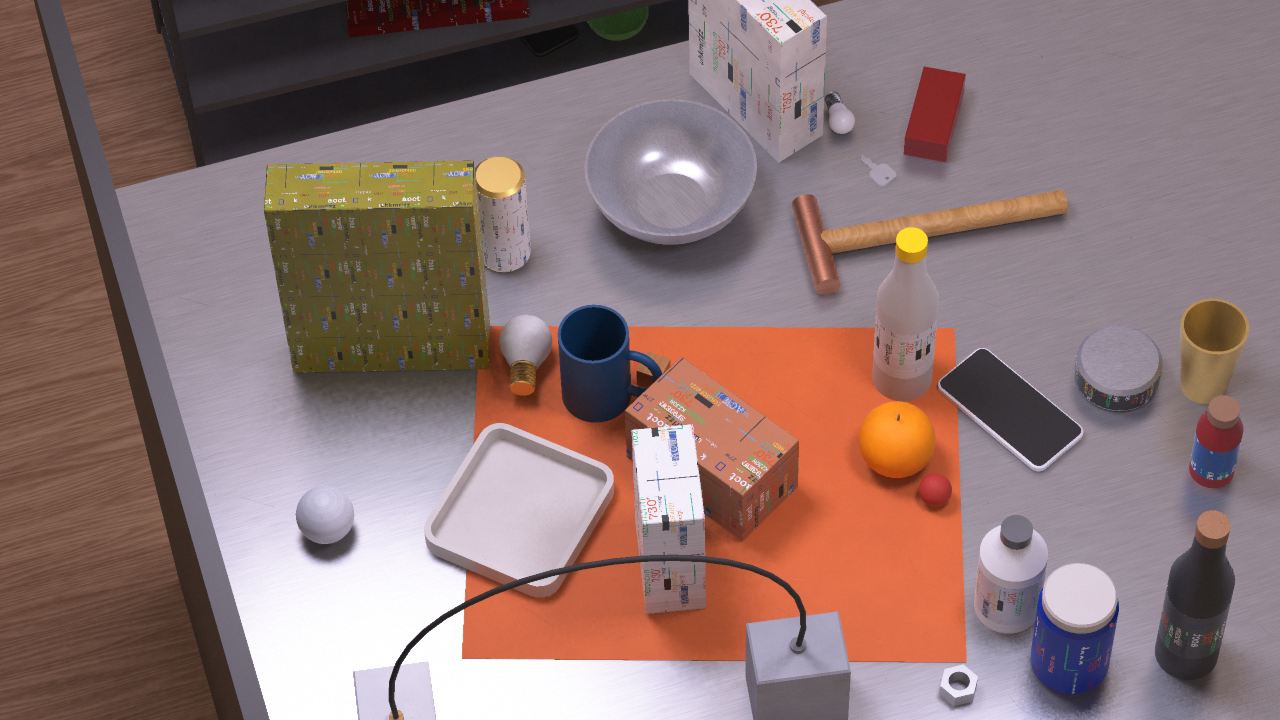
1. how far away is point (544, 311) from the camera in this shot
I'd estimate 3.60 metres.
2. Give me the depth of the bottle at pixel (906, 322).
Estimated at 3.42 metres.
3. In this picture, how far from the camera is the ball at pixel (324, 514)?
About 3.41 metres from the camera.
